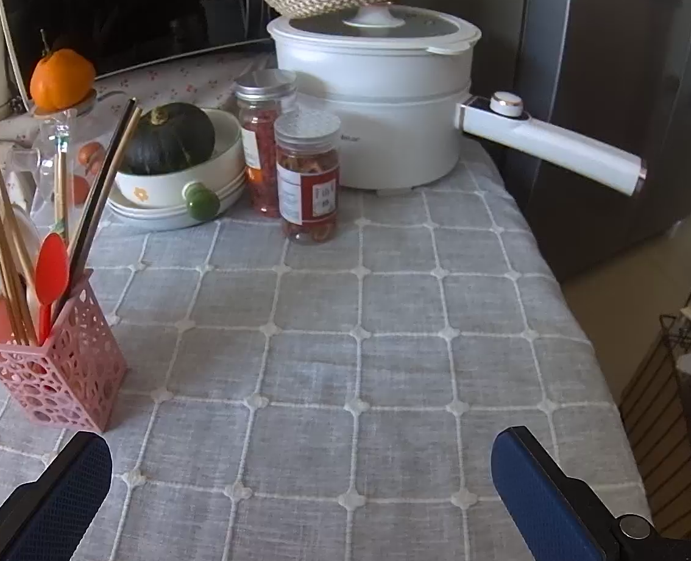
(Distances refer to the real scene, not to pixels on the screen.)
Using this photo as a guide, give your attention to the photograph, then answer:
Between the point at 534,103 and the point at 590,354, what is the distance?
354mm

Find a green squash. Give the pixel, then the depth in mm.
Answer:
(173,155), 410 mm

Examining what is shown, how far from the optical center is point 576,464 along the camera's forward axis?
0.266 m

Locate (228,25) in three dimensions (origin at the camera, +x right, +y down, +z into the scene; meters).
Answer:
(-0.165, -0.380, 0.568)

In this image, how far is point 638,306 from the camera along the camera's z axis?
832mm

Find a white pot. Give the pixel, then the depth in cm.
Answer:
(377, 100), 41.2 cm

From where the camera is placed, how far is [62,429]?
10.83 inches

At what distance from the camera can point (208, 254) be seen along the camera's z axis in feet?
1.383

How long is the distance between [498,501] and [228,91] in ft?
2.217

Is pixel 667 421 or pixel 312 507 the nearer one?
pixel 312 507

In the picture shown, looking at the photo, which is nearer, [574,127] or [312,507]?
[312,507]

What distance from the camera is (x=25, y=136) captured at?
20.46 inches

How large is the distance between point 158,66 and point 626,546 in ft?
2.390

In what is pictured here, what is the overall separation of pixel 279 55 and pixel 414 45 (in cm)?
15.0

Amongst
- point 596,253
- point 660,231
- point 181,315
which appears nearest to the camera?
point 181,315

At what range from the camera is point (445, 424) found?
0.973 ft

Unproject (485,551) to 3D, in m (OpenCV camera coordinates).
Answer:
(0.089, 0.162, 0.226)

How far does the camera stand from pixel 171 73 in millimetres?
602

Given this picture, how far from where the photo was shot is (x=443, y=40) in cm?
38.6
